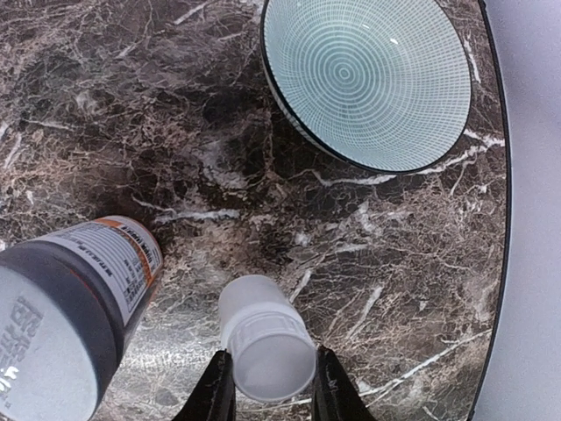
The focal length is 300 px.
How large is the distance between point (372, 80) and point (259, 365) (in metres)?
0.15

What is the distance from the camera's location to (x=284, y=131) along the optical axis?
0.17 metres

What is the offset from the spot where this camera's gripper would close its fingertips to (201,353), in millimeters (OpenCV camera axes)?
(-44, 36, 75)

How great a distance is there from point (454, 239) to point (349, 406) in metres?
0.18

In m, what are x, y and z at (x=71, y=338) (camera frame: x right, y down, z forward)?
(-0.044, 0.028, 0.052)

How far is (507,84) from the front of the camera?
242 millimetres

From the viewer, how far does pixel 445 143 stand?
0.12 m

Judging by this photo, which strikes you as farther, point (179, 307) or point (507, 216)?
point (507, 216)

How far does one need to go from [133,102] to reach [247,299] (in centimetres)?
12.3

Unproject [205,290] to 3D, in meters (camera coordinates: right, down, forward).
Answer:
(-0.038, 0.046, 0.166)

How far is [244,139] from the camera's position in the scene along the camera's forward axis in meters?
0.16

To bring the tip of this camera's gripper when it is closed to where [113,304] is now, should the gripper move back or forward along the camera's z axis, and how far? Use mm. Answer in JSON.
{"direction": "back", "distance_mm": 18}

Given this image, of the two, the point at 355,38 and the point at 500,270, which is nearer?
the point at 355,38

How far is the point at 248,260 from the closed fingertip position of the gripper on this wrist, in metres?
0.08

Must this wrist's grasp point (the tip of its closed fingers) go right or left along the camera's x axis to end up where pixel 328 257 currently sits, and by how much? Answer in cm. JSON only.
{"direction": "right", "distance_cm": 3.4}

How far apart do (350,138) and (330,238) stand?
0.06 metres

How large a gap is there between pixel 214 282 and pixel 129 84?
0.12 metres

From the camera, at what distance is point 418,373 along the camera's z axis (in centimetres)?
20.5

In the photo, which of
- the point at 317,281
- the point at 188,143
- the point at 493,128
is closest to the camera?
the point at 188,143

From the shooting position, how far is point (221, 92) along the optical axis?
15.8 cm

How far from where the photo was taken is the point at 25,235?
0.461 ft

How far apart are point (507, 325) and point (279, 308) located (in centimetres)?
33.7

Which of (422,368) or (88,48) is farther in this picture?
(422,368)

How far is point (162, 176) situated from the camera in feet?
0.51

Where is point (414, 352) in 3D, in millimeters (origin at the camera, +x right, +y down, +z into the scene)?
(112, 111, 201)

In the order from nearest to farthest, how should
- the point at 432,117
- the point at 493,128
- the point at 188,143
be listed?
the point at 432,117 → the point at 188,143 → the point at 493,128

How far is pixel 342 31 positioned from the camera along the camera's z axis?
0.452 feet
